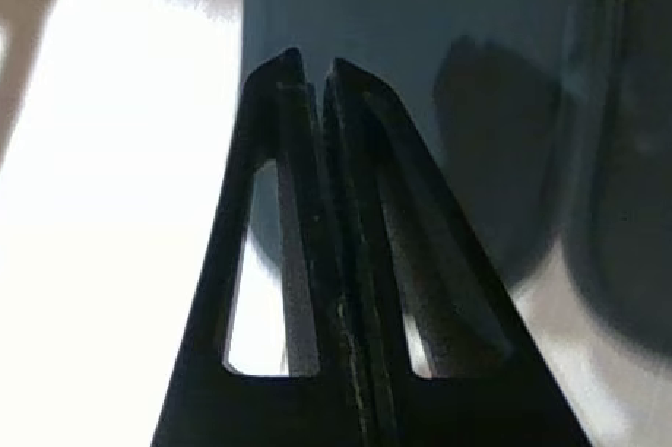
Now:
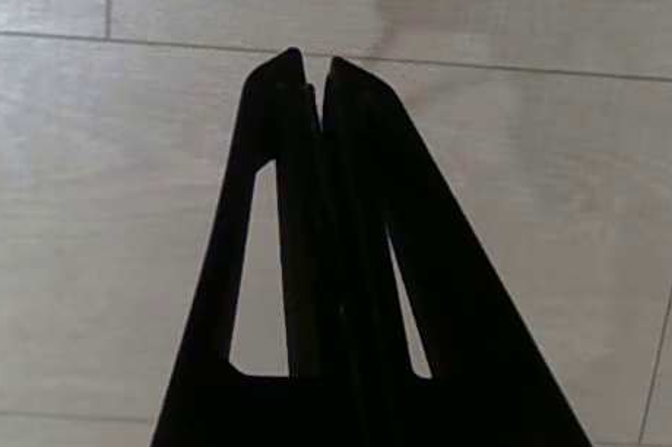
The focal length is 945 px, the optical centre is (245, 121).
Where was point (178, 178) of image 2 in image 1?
out of view
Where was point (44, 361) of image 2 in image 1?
out of view
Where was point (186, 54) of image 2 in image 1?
out of view
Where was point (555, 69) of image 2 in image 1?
out of view
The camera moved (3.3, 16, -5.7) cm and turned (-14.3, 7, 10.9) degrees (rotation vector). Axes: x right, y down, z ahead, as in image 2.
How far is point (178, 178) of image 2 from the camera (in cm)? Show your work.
Match in image 1: out of view, so can't triangulate
Depth by eye ≈ 44.5 cm
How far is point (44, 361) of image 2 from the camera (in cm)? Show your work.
Match in image 1: out of view, so can't triangulate
Depth by eye ≈ 46.9 cm
